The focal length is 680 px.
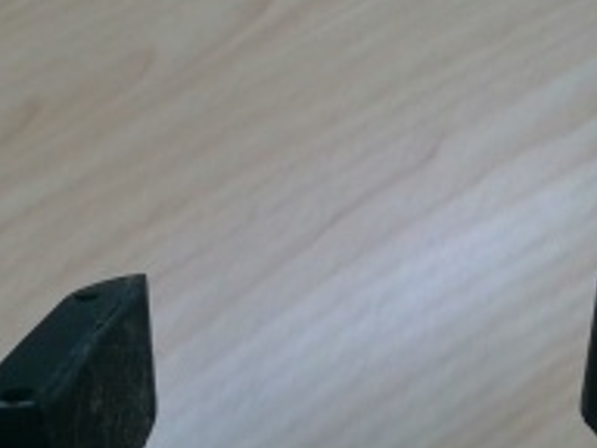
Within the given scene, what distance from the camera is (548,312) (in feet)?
0.574

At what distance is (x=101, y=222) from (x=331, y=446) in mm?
93

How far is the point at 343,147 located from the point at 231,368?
0.079m

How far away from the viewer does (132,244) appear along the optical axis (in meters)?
0.193

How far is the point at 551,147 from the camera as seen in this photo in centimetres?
20.8

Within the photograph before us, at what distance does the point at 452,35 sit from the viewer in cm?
24.0

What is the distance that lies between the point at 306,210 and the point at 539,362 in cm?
7.7

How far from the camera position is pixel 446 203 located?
197 mm

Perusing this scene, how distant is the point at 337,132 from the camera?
0.215m

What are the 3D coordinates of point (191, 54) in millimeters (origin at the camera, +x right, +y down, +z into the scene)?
(-37, -58, 239)

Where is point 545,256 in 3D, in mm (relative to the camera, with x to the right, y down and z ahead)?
(68, 9, 185)

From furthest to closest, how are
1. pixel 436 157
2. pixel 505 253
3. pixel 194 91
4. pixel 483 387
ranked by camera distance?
1. pixel 194 91
2. pixel 436 157
3. pixel 505 253
4. pixel 483 387

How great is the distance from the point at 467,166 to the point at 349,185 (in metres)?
0.036

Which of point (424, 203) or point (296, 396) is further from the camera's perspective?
point (424, 203)

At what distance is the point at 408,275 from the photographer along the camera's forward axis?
183mm

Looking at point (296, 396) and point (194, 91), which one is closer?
point (296, 396)

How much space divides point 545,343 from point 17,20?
21.3 centimetres

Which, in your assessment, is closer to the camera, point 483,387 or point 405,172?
point 483,387

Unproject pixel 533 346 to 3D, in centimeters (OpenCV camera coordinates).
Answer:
(6.0, 3.1, 17.0)

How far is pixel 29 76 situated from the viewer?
23.5 centimetres

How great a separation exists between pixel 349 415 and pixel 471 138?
98 mm

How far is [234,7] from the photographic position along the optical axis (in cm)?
25.2

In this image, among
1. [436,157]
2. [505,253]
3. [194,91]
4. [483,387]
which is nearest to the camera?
[483,387]
